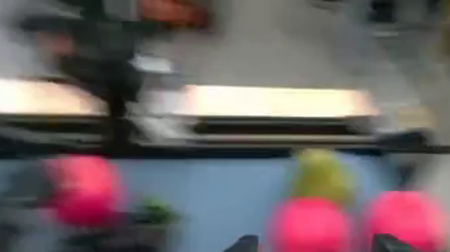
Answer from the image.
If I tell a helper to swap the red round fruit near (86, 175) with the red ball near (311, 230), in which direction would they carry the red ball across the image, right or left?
Left.
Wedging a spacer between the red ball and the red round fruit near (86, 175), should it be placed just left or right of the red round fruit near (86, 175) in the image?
Right.
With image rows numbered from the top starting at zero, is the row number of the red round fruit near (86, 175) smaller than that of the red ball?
Yes.
